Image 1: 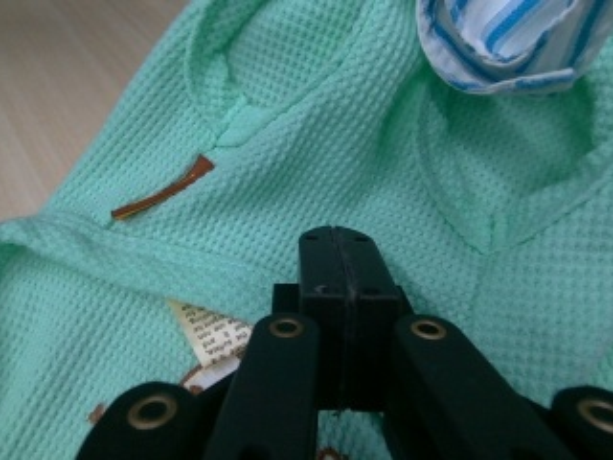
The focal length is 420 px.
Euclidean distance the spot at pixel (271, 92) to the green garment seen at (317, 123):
1.5 inches
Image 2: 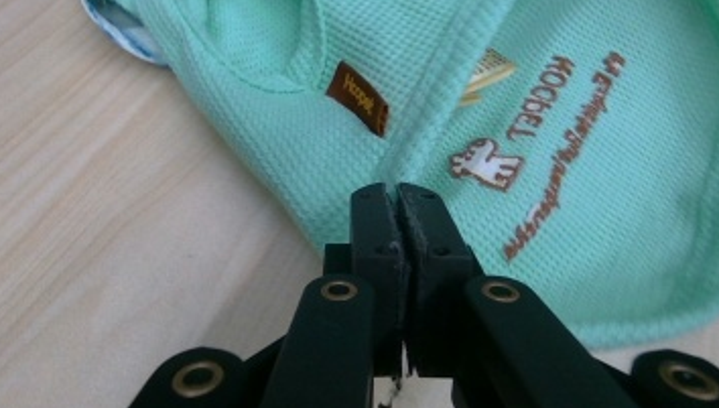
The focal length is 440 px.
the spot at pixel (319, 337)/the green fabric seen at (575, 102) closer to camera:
The spot at pixel (319, 337)
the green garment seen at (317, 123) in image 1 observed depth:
4.2 inches
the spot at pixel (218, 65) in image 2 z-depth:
5.4 inches
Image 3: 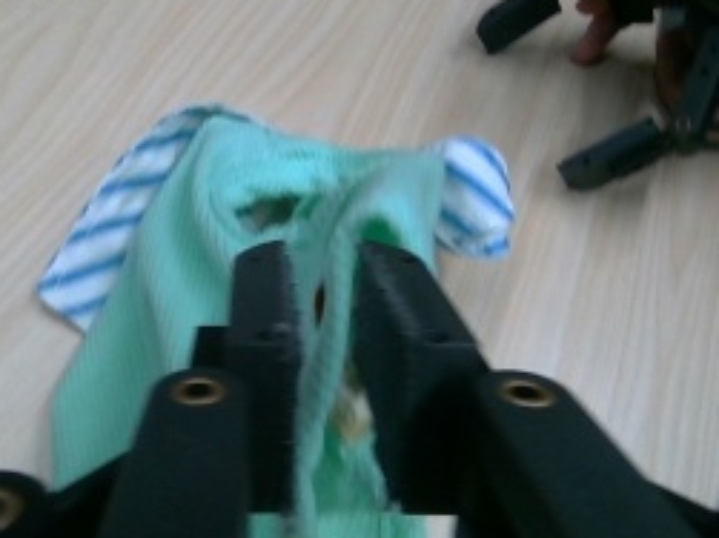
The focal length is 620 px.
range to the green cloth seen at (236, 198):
8.3 inches
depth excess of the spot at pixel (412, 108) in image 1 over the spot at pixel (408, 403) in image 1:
2.0 inches
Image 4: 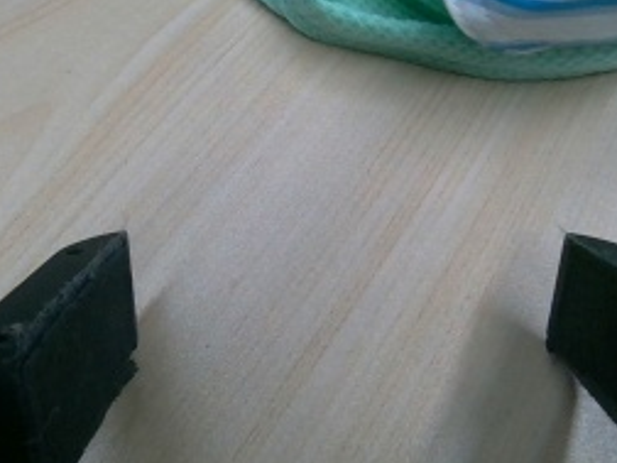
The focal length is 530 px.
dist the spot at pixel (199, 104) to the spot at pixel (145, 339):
2.3 inches
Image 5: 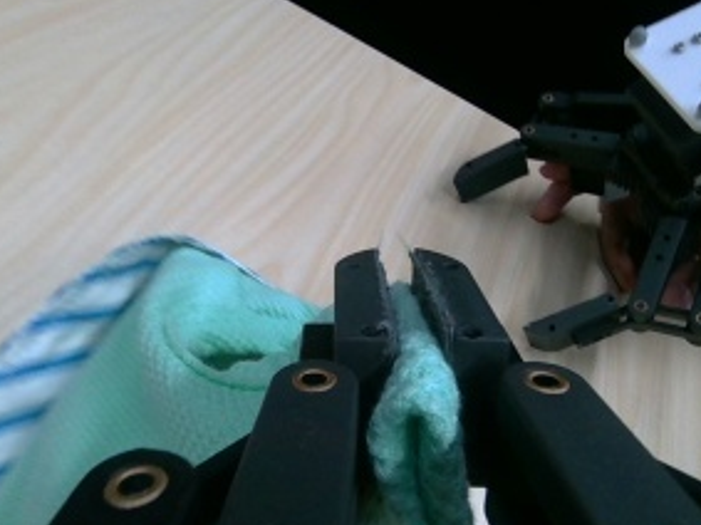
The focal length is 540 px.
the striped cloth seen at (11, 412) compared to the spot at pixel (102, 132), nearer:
The striped cloth seen at (11, 412)
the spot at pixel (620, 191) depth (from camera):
11.9 inches
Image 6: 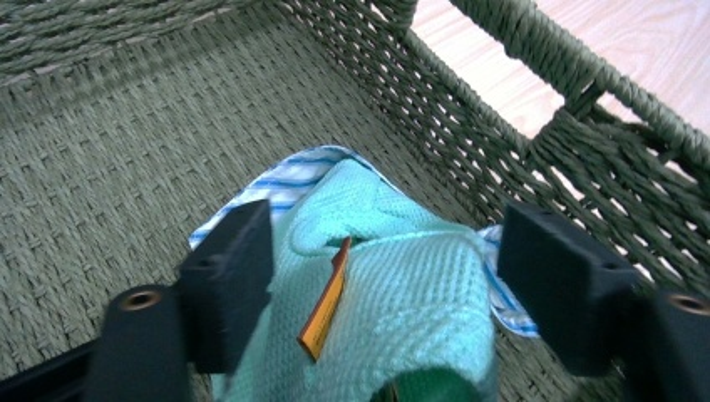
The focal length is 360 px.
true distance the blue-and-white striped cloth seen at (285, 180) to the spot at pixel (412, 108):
3.3 inches
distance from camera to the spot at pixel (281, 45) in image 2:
6.1 inches
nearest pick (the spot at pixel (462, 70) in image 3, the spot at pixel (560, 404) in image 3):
The spot at pixel (560, 404) in image 3
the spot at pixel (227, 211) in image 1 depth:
4.0 inches
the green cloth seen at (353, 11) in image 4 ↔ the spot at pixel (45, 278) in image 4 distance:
3.9 inches
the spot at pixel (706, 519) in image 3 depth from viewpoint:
2.6 inches
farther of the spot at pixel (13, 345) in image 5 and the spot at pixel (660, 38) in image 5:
The spot at pixel (660, 38) in image 5
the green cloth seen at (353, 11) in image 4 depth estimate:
5.3 inches
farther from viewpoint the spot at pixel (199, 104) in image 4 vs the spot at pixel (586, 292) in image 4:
The spot at pixel (199, 104) in image 4
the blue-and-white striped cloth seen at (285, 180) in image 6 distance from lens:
7.8 inches
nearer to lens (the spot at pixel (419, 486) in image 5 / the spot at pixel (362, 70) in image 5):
The spot at pixel (419, 486) in image 5
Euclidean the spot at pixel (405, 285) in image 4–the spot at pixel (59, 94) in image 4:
3.8 inches
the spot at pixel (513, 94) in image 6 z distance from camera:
10.6 inches
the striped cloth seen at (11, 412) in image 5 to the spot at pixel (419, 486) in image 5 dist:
5.6 inches
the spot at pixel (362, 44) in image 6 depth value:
8.6 inches
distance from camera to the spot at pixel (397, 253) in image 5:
10.3 inches
